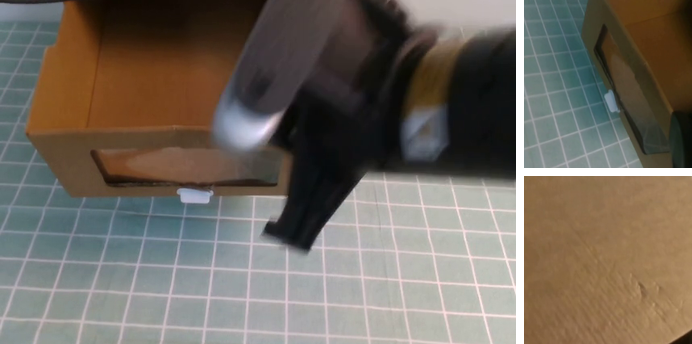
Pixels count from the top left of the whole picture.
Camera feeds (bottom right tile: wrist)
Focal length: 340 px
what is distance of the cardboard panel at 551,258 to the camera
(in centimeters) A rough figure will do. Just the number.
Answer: 20
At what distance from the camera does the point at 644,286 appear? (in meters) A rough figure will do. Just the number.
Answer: 0.21
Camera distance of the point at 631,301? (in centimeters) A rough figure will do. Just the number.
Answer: 20
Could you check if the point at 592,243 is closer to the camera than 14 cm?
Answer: Nope.
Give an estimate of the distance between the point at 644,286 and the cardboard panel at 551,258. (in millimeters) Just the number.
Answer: 60
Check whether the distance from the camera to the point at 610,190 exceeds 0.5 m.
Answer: Nope.
